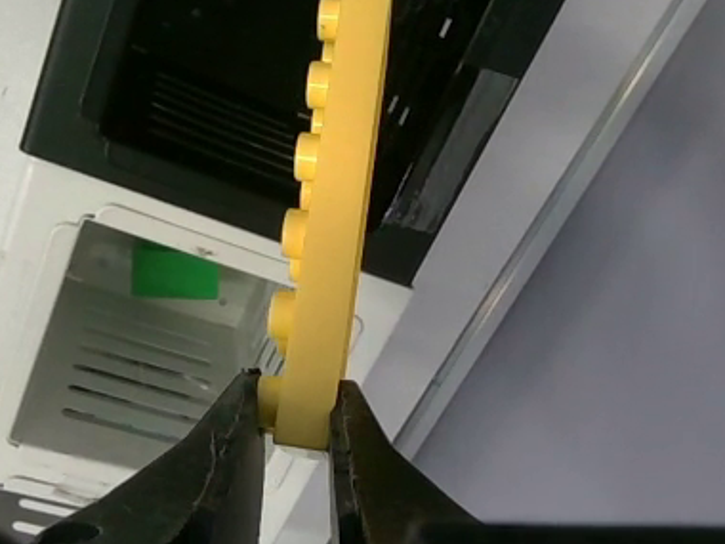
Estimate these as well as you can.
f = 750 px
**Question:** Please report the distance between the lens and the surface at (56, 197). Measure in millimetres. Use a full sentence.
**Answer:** Along the camera's viewing axis, the surface at (56, 197) is 179 mm out.

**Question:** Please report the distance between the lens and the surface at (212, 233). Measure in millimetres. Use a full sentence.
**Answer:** Along the camera's viewing axis, the surface at (212, 233) is 191 mm out.

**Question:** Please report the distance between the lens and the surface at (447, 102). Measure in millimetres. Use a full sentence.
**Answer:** Along the camera's viewing axis, the surface at (447, 102) is 189 mm out.

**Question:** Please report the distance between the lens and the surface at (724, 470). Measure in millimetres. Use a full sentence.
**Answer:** Along the camera's viewing axis, the surface at (724, 470) is 268 mm out.

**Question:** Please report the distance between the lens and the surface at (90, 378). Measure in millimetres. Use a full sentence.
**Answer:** Along the camera's viewing axis, the surface at (90, 378) is 248 mm out.

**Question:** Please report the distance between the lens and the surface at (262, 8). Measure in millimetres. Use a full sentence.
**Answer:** Along the camera's viewing axis, the surface at (262, 8) is 269 mm out.

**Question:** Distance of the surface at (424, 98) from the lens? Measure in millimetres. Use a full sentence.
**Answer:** The estimated depth of the surface at (424, 98) from the camera is 197 mm.

